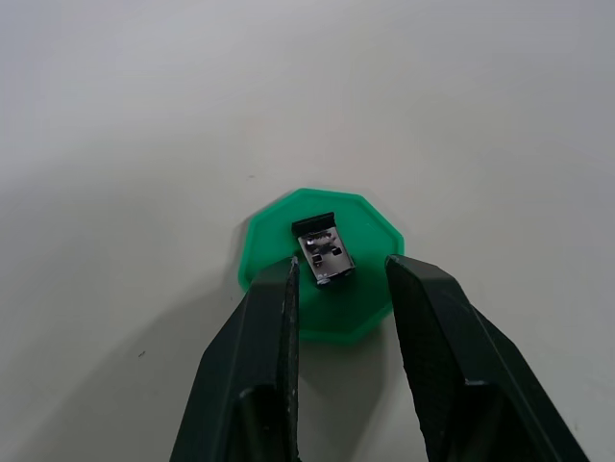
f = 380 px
Say the depth of the surface at (251, 288). [inches] Format: JSON
=> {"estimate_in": 3.0}
Along the viewing direction, how far away is the receiver at (324, 252)? [inches] Format: JSON
=> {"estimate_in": 4.2}
how far away is the surface at (353, 338) from the camera in this shot
[inches] Format: JSON
=> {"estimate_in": 3.8}
